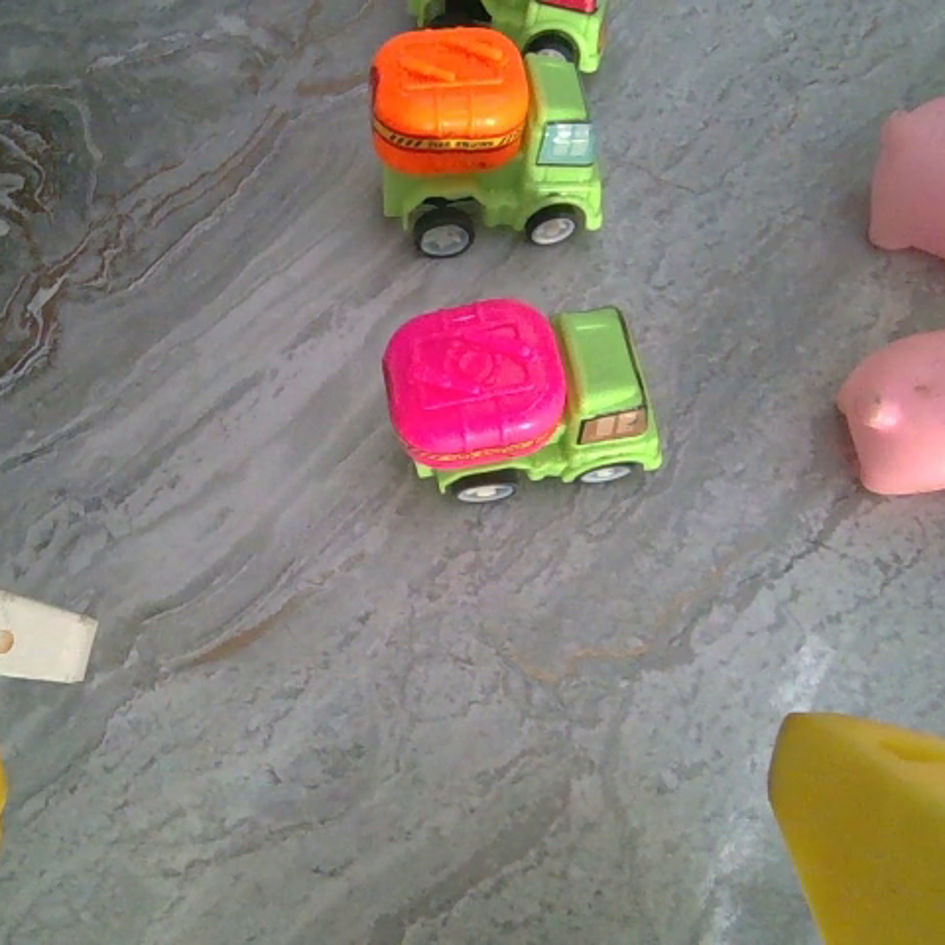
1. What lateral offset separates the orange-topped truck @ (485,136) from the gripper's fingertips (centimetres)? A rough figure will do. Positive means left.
-2
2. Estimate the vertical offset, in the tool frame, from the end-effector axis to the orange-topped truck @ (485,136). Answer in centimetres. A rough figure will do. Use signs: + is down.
-7
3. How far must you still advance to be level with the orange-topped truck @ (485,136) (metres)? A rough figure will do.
0.09
